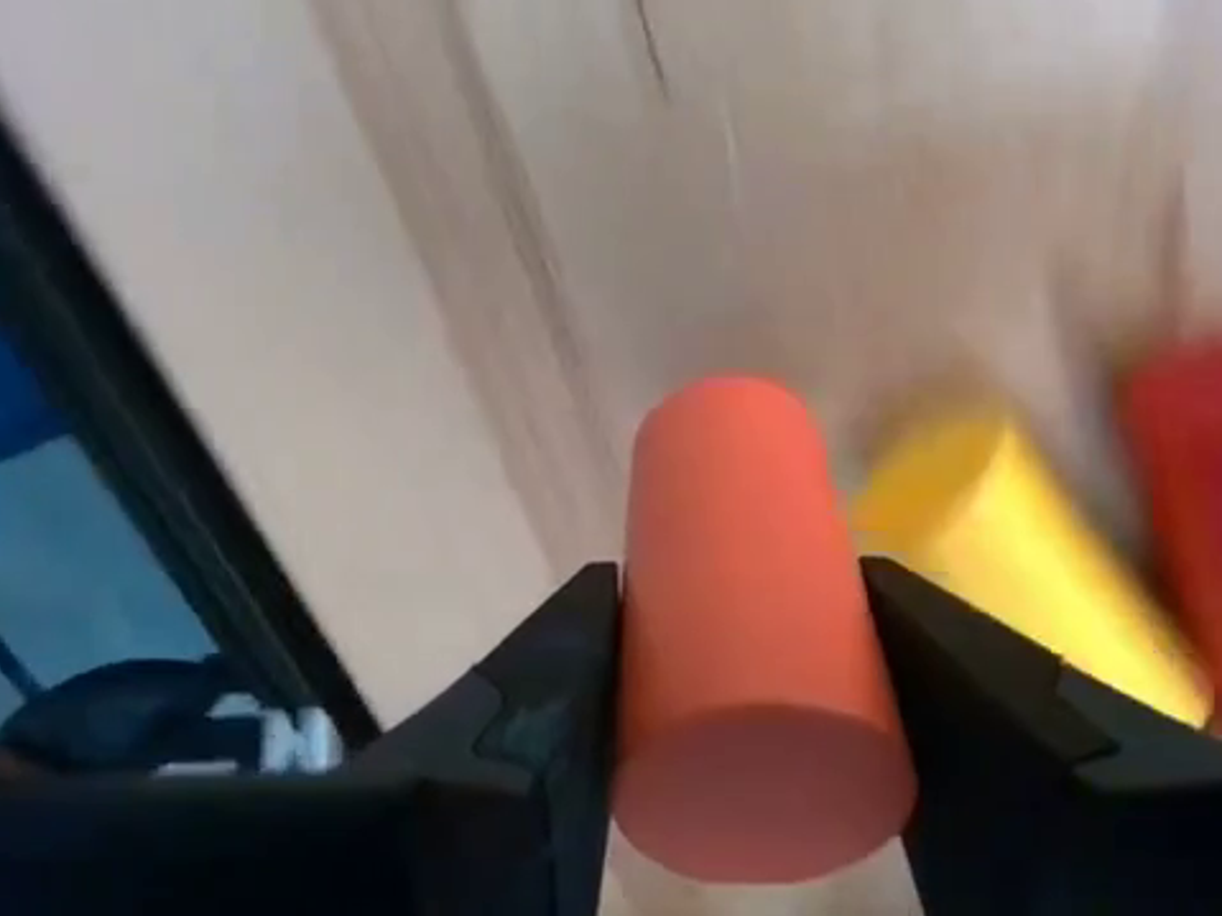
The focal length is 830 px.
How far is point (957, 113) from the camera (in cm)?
11.3
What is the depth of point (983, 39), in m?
0.11
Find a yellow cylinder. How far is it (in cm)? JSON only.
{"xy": [965, 511], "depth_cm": 11.3}
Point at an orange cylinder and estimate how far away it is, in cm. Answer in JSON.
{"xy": [761, 782], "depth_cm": 7.5}
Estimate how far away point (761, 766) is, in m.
0.07
